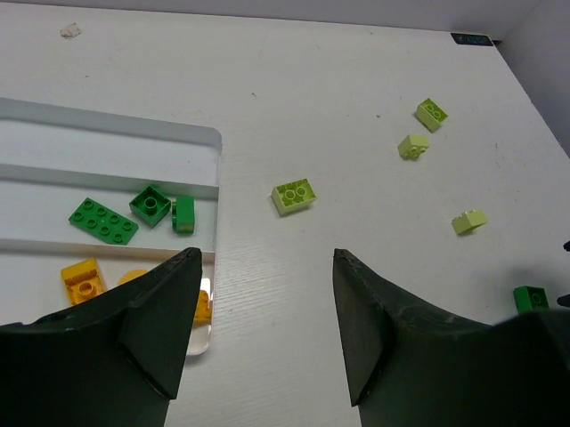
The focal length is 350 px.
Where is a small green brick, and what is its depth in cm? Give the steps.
Location: (294, 196)
Endpoints: (274, 202), (312, 189)
Span in pixels = √((312 - 274)² + (202 - 189)²) = 40 px
True span ≈ 5.3 cm
Distance from the camera = focal length × true span / span in pixels = 350 × 5.3 / 40 = 46.4 cm
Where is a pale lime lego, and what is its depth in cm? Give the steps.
Location: (414, 144)
Endpoints: (405, 138), (420, 153)
Span in pixels = √((420 - 405)² + (153 - 138)²) = 21 px
True span ≈ 3.4 cm
Distance from the camera = focal length × true span / span in pixels = 350 × 3.4 / 21 = 56.7 cm
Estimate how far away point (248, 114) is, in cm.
50.2
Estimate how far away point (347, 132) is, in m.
0.537
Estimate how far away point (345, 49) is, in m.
0.619
